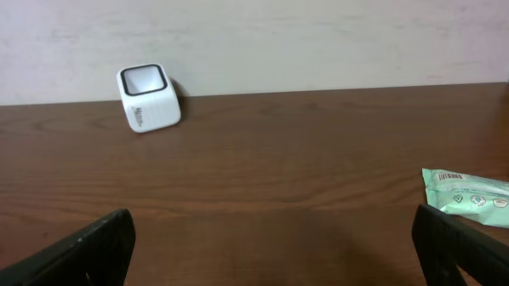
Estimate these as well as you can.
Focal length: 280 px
required lateral move for the mint packet at 504,204	right
fingertips to the mint packet at 504,204 along approach axis	6.2 in
